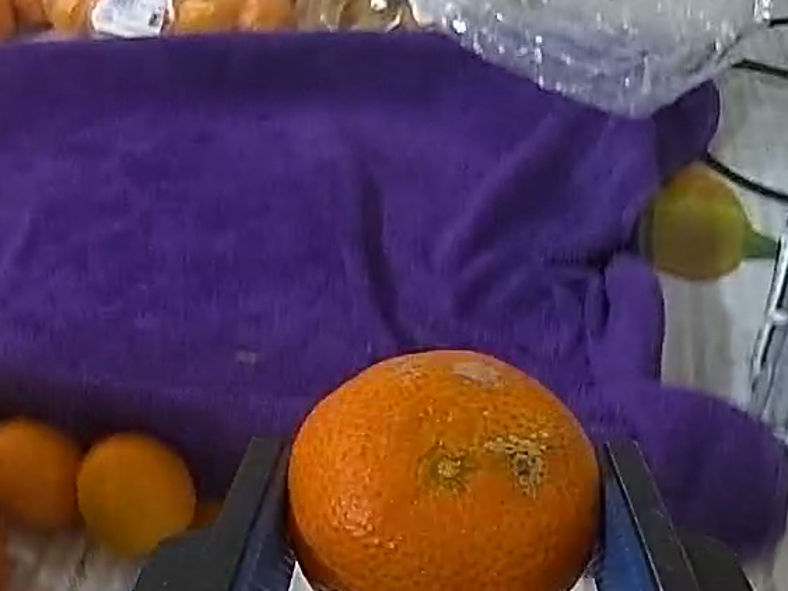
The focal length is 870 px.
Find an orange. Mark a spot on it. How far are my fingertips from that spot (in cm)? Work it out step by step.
Where the fingertips would meet: pixel (451, 479), depth ≈ 12.9 cm
Orange: pixel (441, 503), depth ≈ 9.9 cm
Ahead = object depth - fingertip depth = 9.9 - 12.9 = -3.0 cm
Right of the fingertips ≈ -0.1 cm
Down from the fingertips ≈ -0.6 cm
Total distance = sqrt(ahead^2 + right^2 + down^2) = sqrt((-3.0)^2 + (-0.1)^2 + (-0.6)^2) = 3.1 cm
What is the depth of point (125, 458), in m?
0.218
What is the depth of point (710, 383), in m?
0.262
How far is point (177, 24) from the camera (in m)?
0.438
